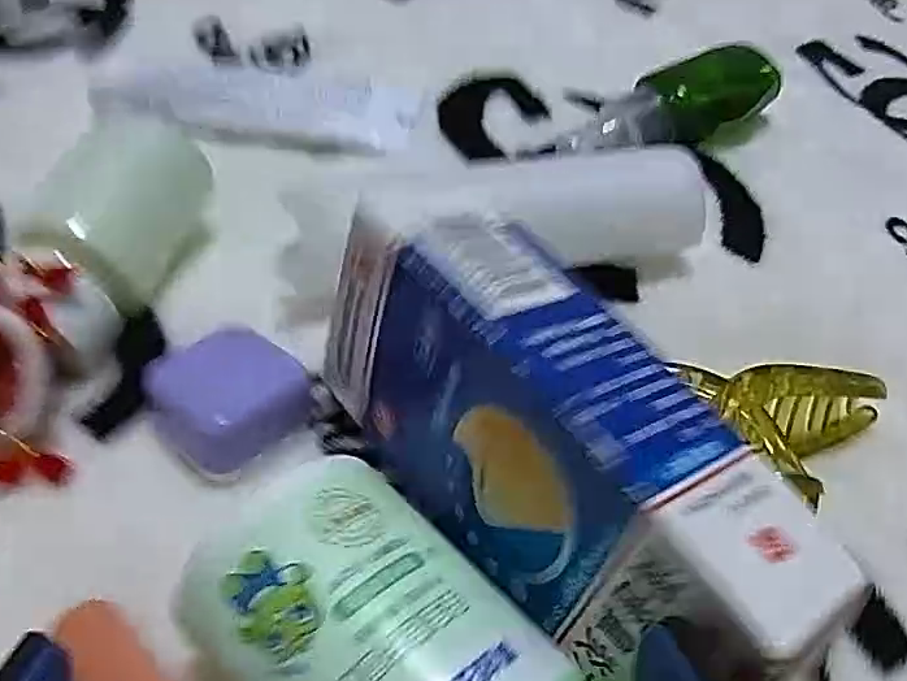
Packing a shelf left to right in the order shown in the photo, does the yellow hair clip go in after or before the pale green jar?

after

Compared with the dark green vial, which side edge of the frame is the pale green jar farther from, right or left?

right

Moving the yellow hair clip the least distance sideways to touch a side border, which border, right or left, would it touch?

right

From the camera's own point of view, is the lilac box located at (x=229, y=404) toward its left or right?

left

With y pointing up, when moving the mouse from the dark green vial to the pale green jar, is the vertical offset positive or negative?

negative

